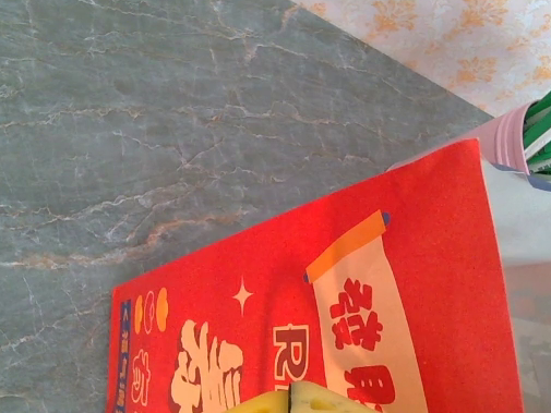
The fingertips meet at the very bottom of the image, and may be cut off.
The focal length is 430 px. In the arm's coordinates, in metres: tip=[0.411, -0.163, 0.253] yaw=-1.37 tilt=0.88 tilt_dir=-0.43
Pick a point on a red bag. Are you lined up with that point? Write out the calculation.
Red bag: pixel (366, 293)
Going straight down, the gripper lands at: (93, 367)
Gap right in the image ≈ 0.014 m
Gap up in the image ≈ 0.025 m
Image right, in the arm's axes = (cos(yaw), sin(yaw)) = (cos(-1.37), sin(-1.37)) = (0.199, -0.980)
Image up, in the arm's axes = (-sin(yaw), cos(yaw)) = (0.980, 0.199)
Move = gap right * image right + gap up * image up = 0.014 * (0.199, -0.980) + 0.025 * (0.980, 0.199) = (0.027, -0.009) m
Target = tip + move = (0.411, -0.163) + (0.027, -0.009) = (0.438, -0.172) m
Distance to move = sqrt(0.027^2 + (-0.009)^2) = 0.028 m
Lined up (within 0.02 m)? 0.028 >= 0.02, so no
